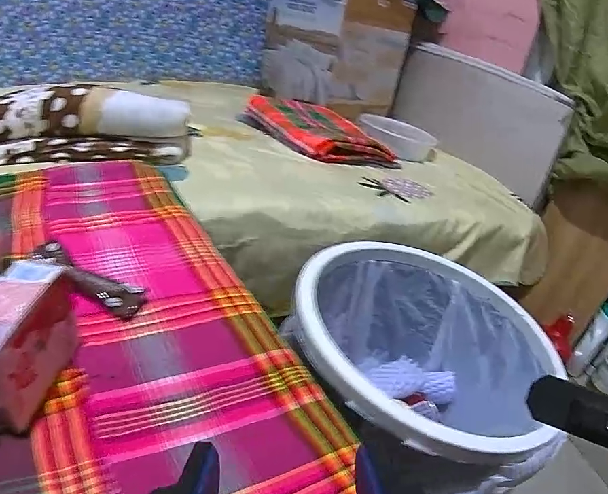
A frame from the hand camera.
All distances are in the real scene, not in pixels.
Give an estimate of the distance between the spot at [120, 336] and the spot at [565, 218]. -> 115.1 cm.
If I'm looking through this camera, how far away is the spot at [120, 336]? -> 22.4 cm.
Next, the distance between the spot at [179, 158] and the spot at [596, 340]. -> 109.0 cm.
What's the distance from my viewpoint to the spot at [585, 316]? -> 94.9 cm.
